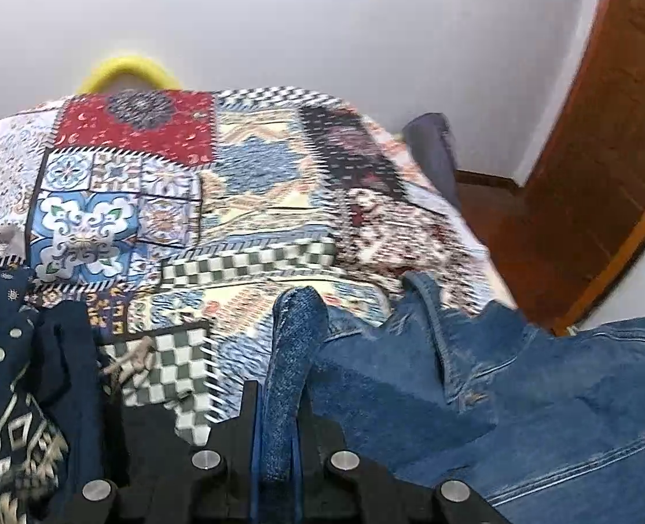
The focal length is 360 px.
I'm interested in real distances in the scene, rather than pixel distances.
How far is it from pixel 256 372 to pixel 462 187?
72.89 inches

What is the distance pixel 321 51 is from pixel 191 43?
470mm

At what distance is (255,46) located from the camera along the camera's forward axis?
1.08m

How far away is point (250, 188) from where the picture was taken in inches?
18.32

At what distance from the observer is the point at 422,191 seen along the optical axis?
56.9 cm

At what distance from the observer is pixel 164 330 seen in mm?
281

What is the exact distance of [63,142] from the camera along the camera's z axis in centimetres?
35.6

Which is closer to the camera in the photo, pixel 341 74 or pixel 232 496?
pixel 232 496

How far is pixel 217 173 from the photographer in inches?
18.81

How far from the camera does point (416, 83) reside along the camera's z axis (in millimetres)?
1383

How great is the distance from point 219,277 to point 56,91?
114.2 cm

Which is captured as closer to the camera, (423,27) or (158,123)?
(158,123)

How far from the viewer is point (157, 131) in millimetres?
463

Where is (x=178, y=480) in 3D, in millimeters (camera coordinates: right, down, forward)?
(-29, 46, 60)

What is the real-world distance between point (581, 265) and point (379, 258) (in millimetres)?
1712

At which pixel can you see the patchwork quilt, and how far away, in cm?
[172, 200], 42.2 cm

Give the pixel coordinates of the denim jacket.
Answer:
(536, 414)

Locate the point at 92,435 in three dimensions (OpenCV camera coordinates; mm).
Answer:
(-126, 94, 148)

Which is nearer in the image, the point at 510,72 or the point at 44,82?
the point at 44,82
